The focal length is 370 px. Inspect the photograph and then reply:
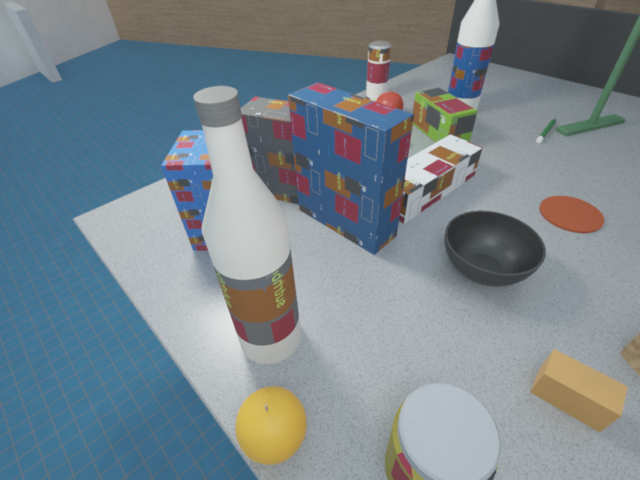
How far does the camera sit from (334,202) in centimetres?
55.9

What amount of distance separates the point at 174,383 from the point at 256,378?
0.762 metres

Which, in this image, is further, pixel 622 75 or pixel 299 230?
pixel 622 75

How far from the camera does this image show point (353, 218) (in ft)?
1.787

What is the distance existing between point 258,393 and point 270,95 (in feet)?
8.144

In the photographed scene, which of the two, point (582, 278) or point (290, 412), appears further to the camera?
point (582, 278)

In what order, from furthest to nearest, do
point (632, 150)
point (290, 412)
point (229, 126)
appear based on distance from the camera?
point (632, 150) > point (290, 412) > point (229, 126)

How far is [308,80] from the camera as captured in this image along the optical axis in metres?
2.721

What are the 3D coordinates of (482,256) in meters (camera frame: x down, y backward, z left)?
(0.024, -0.542, -0.237)

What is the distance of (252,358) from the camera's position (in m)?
0.435

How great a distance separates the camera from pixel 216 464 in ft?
2.957

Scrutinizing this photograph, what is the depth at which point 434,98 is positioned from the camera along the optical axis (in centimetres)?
78.3

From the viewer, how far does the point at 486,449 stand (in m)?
0.270

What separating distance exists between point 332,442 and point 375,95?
2.657 ft

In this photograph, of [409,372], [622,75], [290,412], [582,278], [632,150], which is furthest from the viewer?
[622,75]

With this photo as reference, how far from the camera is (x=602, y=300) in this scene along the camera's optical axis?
0.483 m

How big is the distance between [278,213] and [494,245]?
1.217 feet

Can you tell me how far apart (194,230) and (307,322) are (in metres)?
0.219

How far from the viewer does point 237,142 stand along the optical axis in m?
0.270

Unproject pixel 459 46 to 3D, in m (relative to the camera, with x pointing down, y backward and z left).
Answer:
(-0.421, -0.805, -0.303)

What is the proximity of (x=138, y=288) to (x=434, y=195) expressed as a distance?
484mm

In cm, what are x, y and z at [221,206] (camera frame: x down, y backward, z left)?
(-2.7, -29.6, 7.9)
